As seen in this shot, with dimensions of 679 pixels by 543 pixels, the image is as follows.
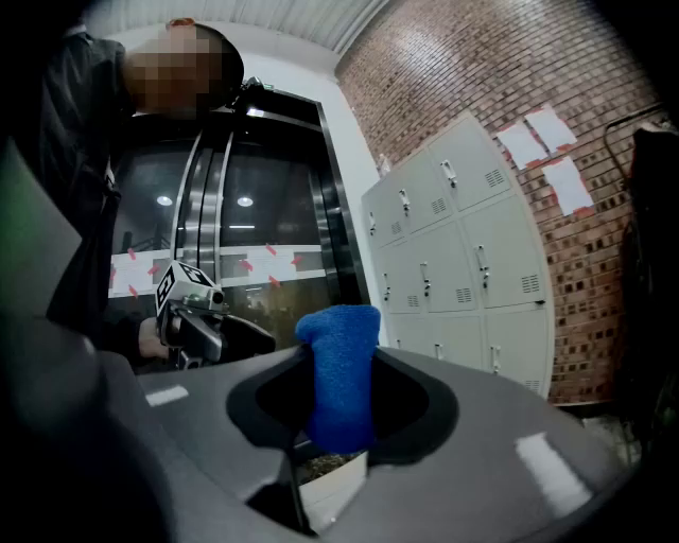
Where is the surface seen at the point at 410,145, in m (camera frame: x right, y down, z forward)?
(0.456, -0.812, 0.856)

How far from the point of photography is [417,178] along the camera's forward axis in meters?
0.670

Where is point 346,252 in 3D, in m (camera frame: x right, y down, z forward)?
(0.034, -0.098, 0.983)

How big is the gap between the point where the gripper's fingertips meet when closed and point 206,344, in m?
0.128

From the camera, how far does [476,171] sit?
435 millimetres

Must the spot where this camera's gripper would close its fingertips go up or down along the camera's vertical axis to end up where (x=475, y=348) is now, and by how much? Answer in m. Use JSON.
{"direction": "down", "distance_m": 0.264}

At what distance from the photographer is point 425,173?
0.627m

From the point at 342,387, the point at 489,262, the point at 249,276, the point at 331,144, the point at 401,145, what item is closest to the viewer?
the point at 342,387

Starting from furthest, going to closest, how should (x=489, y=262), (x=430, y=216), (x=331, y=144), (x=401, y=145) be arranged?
(x=331, y=144)
(x=401, y=145)
(x=430, y=216)
(x=489, y=262)

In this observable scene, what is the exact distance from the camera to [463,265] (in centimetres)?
54.1

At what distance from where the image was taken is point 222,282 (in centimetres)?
71.9

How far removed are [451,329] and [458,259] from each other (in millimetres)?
301

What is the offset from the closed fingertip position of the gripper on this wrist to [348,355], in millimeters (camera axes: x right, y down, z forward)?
(11, -4, -22)

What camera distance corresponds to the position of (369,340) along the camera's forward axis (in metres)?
0.090

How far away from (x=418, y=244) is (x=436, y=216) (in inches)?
6.04

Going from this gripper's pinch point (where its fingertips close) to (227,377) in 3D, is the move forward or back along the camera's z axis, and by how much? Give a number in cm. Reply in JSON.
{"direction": "back", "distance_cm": 5.5}

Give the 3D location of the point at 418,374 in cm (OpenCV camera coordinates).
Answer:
(3.6, 4.9, 6.2)

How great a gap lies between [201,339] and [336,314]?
149 mm

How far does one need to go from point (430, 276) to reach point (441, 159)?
1.722 ft

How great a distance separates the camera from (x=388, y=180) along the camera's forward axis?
2.721 feet

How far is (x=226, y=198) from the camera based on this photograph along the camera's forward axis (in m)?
0.800

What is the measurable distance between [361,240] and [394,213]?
10.53 inches

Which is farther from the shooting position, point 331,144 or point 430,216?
point 331,144

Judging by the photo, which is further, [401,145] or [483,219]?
[401,145]

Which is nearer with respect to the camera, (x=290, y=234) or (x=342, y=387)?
(x=342, y=387)

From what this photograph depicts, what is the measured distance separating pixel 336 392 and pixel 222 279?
2.907 ft

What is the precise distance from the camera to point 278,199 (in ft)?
3.153
